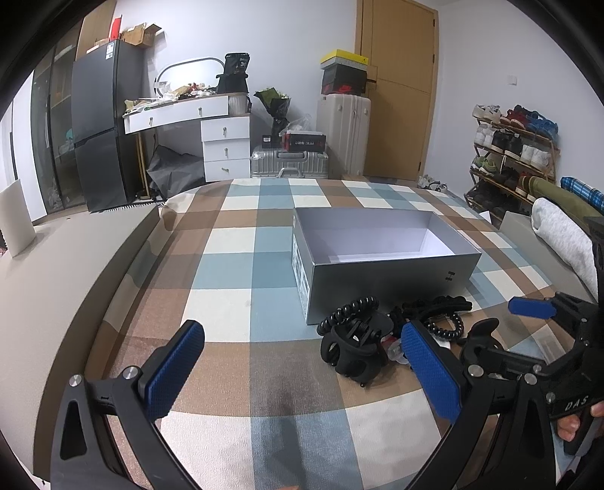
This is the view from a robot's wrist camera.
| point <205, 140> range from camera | 1.360 m |
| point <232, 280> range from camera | 0.237 m |
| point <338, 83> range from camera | 1.310 m |
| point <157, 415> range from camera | 0.052 m |
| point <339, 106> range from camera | 1.310 m |
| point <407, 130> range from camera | 1.914 m |
